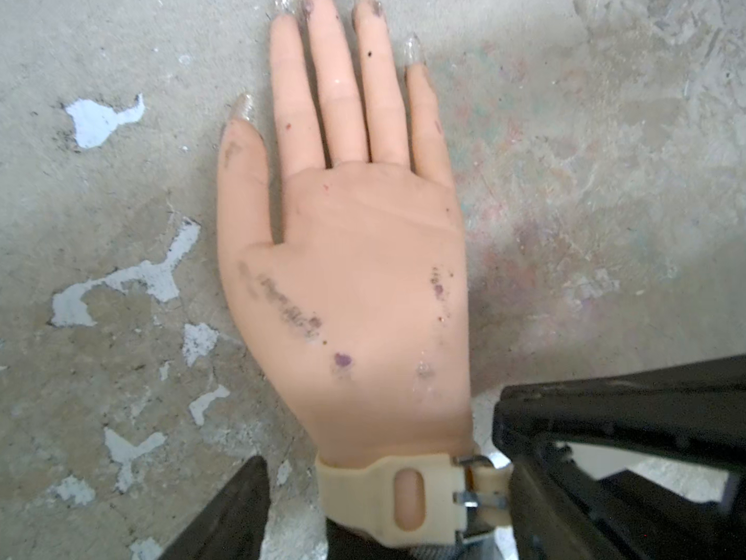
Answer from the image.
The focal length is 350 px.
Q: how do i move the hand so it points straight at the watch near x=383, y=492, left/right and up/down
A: Left by 2 millimeters and down by 4 millimeters
